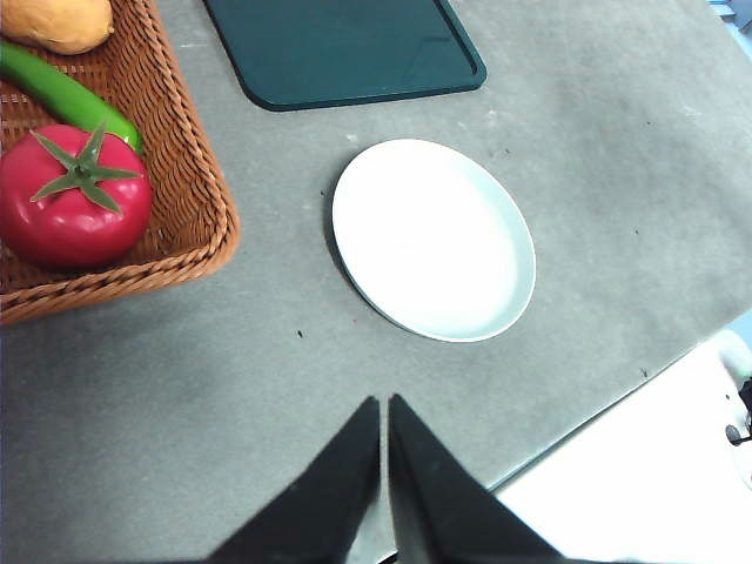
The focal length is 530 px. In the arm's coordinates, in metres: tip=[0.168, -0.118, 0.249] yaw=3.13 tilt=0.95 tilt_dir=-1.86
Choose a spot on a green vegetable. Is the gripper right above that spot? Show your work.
Green vegetable: pixel (71, 96)
Going straight down, the gripper lands at: (246, 527)
Error right in the image ≈ -0.146 m
Error up in the image ≈ 0.232 m
Image right, in the arm's axes = (cos(yaw), sin(yaw)) = (cos(3.13), sin(3.13)) = (-1.000, 0.012)
Image up, in the arm's axes = (-sin(yaw), cos(yaw)) = (-0.012, -1.000)
Move = error right · image right + error up · image up = -0.146 · (-1.000, 0.012) + 0.232 · (-0.012, -1.000) = (0.143, -0.234) m
Target = tip + move = (0.168, -0.118) + (0.143, -0.234) = (0.311, -0.352) m
Distance to move = √(0.143² + (-0.234)²) = 0.274 m
Lined up (within 0.02 m)? 0.274 ≥ 0.02, so no
